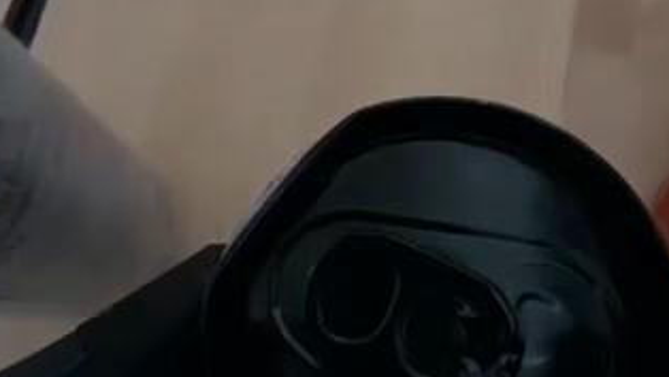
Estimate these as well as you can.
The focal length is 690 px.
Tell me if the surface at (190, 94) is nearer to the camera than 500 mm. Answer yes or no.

yes

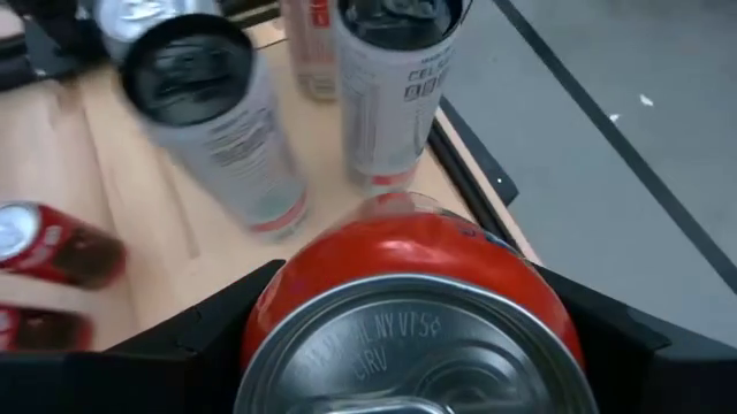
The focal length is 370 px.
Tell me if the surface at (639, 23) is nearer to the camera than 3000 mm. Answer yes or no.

yes

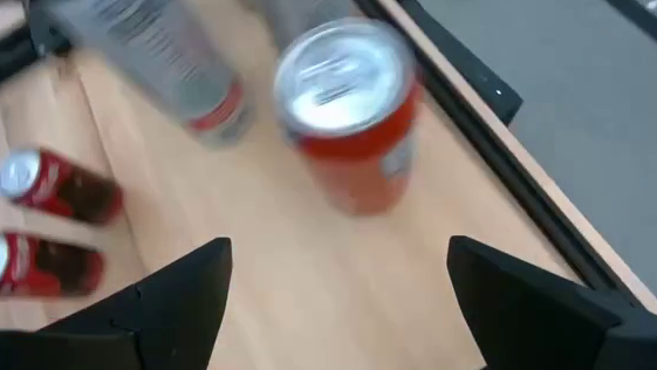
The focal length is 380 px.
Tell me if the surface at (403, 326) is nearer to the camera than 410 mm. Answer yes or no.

yes

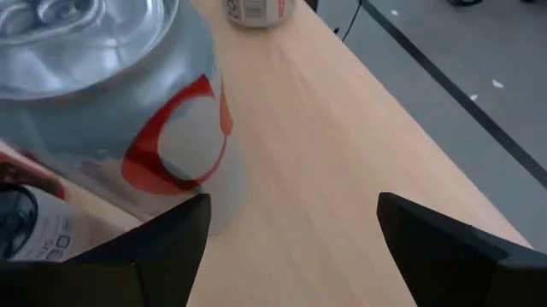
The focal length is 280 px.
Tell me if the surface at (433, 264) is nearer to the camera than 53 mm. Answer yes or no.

no

